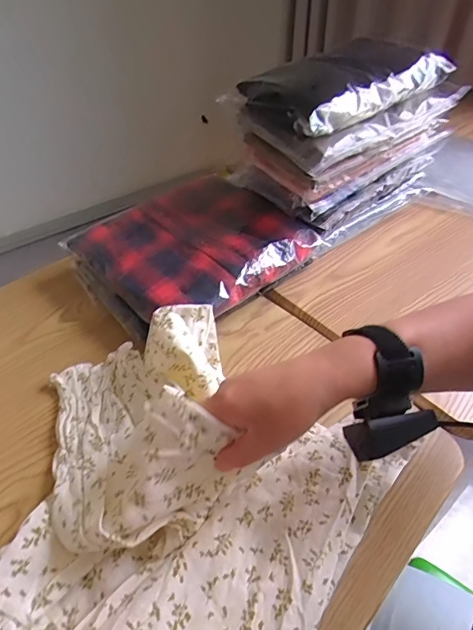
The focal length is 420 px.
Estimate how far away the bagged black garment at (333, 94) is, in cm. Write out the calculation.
Opposite edges: (237, 91), (455, 64)
Actual span ~ 30.5 cm
Span in the image = sqrt((455 - 237)**2 + (91 - 64)**2) = 220 px
Distance = focal length * actual span / span in the image = 420 * 30.5 / 220 = 58.2 cm
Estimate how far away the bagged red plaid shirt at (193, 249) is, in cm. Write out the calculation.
Opposite edges: (69, 247), (317, 236)
Actual span ~ 34.7 cm
Span in the image = sqrt((317 - 69)**2 + (247 - 236)**2) = 248 px
Distance = focal length * actual span / span in the image = 420 * 34.7 / 248 = 58.8 cm
